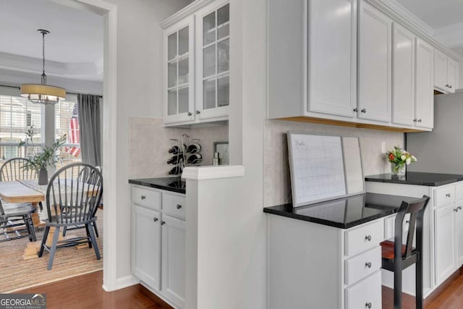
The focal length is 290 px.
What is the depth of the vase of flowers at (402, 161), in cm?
295.8
